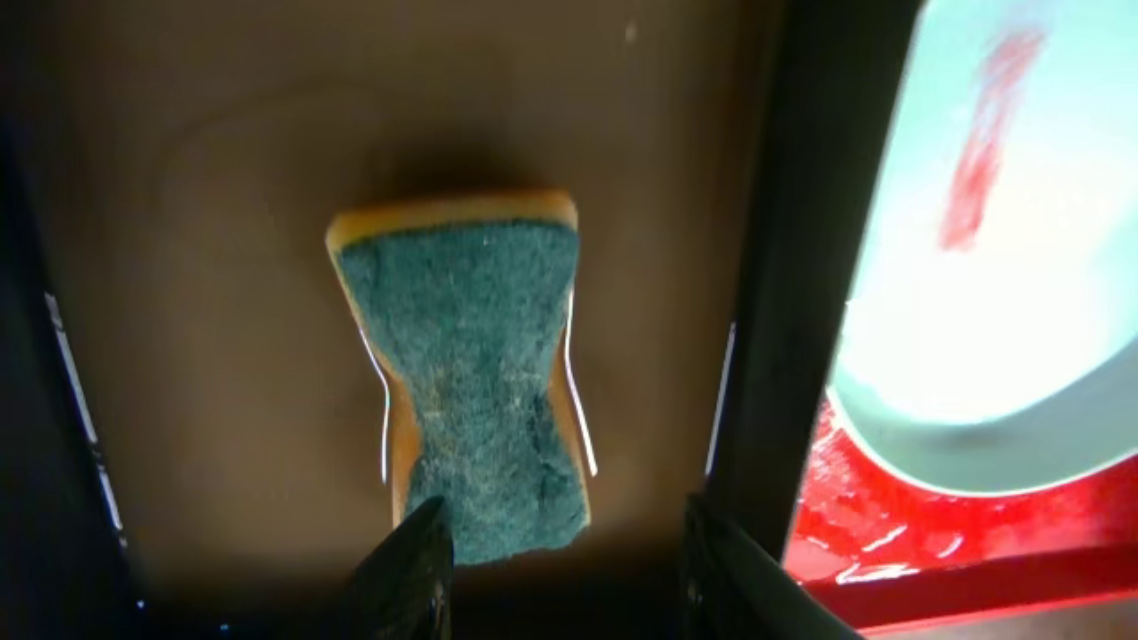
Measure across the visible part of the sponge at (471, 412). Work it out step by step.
Real span ≈ 9.5 cm
Edge pixels: (448, 198), (488, 563)
Span in pixels = sqrt((488 - 448)^2 + (563 - 198)^2) = 367 px
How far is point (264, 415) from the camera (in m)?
0.155
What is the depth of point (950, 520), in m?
0.225
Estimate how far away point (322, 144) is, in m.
0.133
